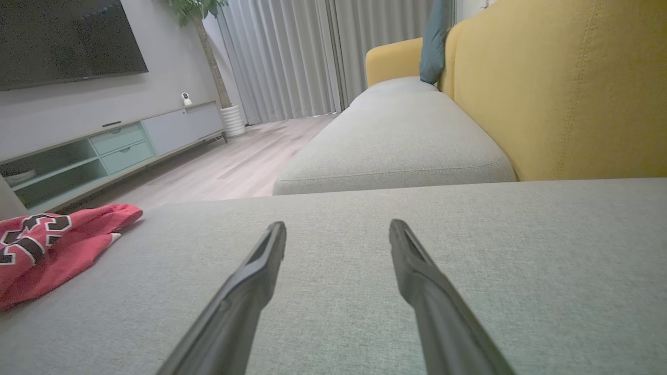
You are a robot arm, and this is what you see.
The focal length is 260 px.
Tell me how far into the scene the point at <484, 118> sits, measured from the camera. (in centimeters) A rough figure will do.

Depth: 76 cm.

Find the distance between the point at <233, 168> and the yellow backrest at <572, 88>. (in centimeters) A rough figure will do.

Around 207 cm.

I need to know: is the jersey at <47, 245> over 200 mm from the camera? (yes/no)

yes

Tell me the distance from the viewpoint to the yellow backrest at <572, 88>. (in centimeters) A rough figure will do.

Roughly 38 cm from the viewpoint.

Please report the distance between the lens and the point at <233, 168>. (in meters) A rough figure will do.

Looks like 2.07 m.

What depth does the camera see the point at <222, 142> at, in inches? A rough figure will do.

That's 124 in.

